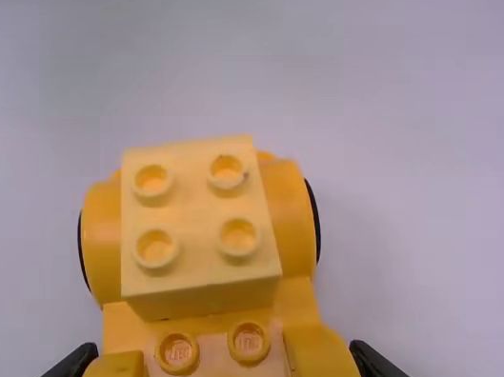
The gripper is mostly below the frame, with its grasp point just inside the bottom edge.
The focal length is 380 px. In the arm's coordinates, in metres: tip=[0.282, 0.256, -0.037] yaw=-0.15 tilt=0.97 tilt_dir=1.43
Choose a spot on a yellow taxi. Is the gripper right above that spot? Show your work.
Yellow taxi: pixel (202, 218)
Spot straight below the gripper: (225, 364)
Error right in the image ≈ -0.005 m
Error up in the image ≈ 0.025 m
Image right, in the arm's axes = (cos(yaw), sin(yaw)) = (cos(-0.15), sin(-0.15)) = (0.989, -0.149)
Image up, in the arm's axes = (-sin(yaw), cos(yaw)) = (0.149, 0.989)
Move = error right × image right + error up × image up = -0.005 × (0.989, -0.149) + 0.025 × (0.149, 0.989) = (-0.001, 0.025) m
Goal = tip + move = (0.282, 0.256) + (-0.001, 0.025) = (0.281, 0.281) m
Distance to move = √((-0.001)² + 0.025²) = 0.025 m
Lined up (within 0.02 m)? 0.025 ≥ 0.02, so no
